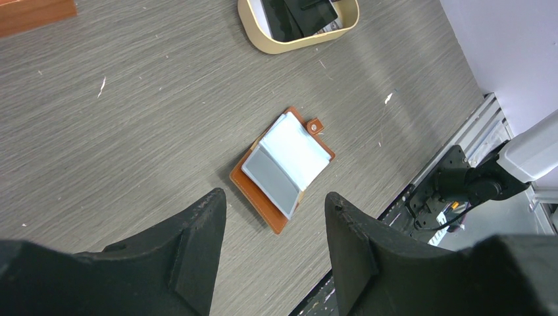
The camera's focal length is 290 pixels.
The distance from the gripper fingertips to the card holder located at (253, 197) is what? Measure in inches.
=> 7.9
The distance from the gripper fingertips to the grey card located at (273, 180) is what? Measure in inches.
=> 8.8
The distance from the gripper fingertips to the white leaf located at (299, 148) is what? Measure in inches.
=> 10.5
